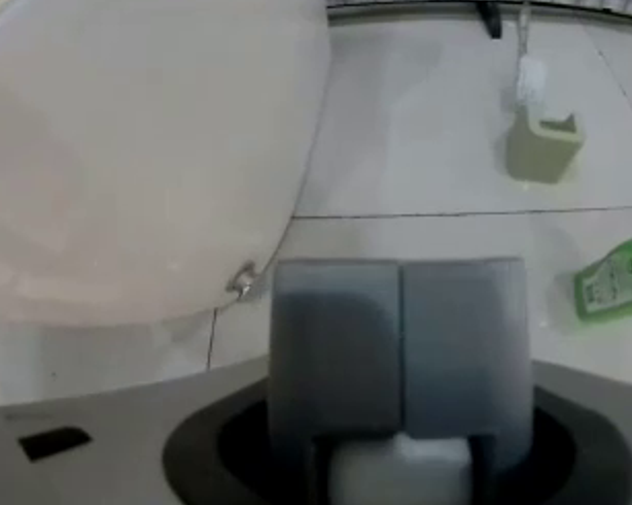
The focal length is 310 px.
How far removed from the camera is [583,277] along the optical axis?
312mm

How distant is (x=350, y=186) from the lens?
0.482 m

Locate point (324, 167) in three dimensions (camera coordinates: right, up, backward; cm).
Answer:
(1.1, 13.9, -50.6)

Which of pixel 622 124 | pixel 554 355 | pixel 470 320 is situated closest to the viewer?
pixel 470 320

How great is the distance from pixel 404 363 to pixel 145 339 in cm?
51.2

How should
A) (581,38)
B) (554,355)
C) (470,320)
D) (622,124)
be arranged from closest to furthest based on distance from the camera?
(470,320) < (554,355) < (622,124) < (581,38)

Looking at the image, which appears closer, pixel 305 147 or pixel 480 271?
pixel 480 271

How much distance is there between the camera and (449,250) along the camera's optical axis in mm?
408

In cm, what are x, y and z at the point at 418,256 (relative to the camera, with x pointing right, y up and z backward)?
(14.1, -0.8, -41.7)

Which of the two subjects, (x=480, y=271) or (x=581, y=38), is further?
(x=581, y=38)

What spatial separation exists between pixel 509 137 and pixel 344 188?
0.942ft

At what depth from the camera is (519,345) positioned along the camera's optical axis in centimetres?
6.1

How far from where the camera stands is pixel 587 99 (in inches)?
16.19

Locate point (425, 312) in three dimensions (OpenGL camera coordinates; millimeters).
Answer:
(24, -14, -66)

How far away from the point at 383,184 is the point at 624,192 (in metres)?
0.418

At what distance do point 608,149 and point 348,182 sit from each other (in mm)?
479

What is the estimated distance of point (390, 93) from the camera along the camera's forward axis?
52.7cm

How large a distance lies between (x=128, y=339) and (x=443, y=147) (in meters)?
0.597

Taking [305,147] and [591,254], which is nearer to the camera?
[591,254]

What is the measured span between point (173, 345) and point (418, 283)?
0.476 metres

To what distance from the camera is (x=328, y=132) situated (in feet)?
1.735

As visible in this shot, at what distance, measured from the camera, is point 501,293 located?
63 mm

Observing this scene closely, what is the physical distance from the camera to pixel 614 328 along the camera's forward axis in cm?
30.6
